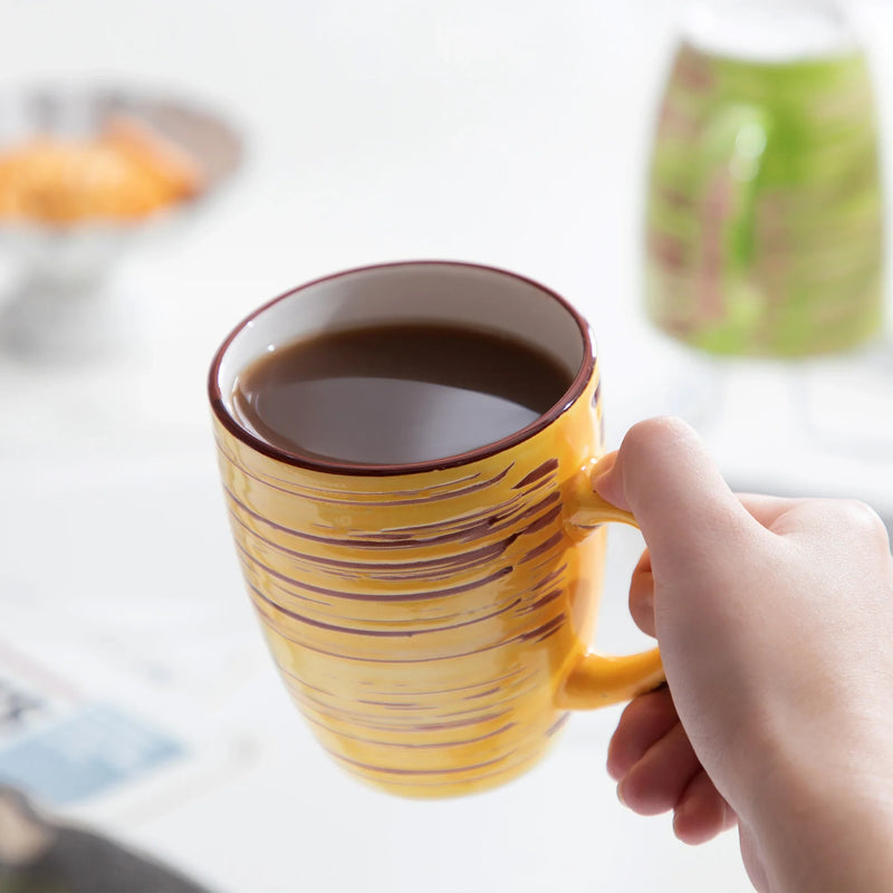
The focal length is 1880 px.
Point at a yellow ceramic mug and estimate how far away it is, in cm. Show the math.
Pixel: (432, 551)
Edge pixels: (383, 266), (468, 788)
Size in the image = sqrt((468 - 383)^2 + (788 - 266)^2) = 529 px
Physical size: about 11.9 cm
Depth = focal length * physical size / size in the image = 1880 * 11.9 / 529 = 42.3 cm
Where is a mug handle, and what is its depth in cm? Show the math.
Pixel: (592, 664)
Edge pixels: (587, 470), (612, 702)
Size in the image = sqrt((612 - 587)^2 + (702 - 470)^2) = 233 px
Physical size: about 5.5 cm
Depth = focal length * physical size / size in the image = 1880 * 5.5 / 233 = 44.4 cm
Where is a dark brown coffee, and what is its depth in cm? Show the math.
Pixel: (397, 394)
Edge pixels: (233, 401), (568, 381)
Size in the image = sqrt((568 - 233)^2 + (401 - 381)^2) = 336 px
Physical size: about 8.0 cm
Depth = focal length * physical size / size in the image = 1880 * 8.0 / 336 = 44.8 cm
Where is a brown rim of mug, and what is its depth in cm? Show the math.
Pixel: (402, 468)
Edge pixels: (211, 407), (593, 364)
Size in the image = sqrt((593 - 211)^2 + (407 - 364)^2) = 384 px
Physical size: about 8.2 cm
Depth = focal length * physical size / size in the image = 1880 * 8.2 / 384 = 40.1 cm
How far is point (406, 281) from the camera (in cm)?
45.6
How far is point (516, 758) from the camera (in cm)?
46.1
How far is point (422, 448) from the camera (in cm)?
43.7
